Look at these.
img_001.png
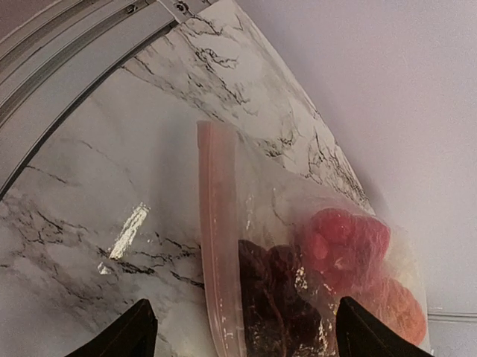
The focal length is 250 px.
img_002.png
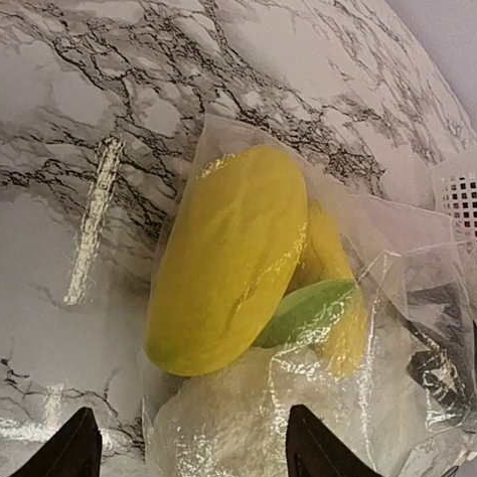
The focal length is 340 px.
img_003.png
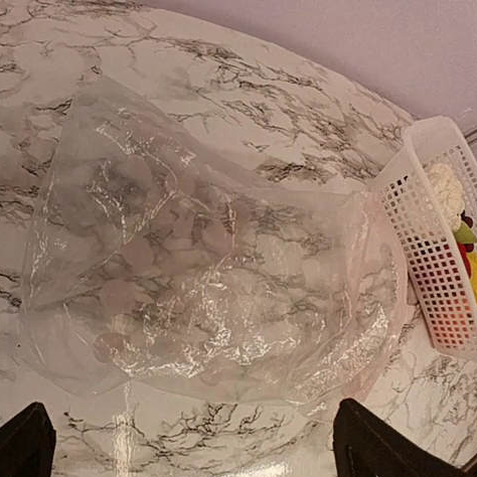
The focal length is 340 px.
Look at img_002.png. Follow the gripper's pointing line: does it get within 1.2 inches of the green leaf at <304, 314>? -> no
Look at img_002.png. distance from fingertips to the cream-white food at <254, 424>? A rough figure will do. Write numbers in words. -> two inches
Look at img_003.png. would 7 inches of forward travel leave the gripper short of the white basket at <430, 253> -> yes
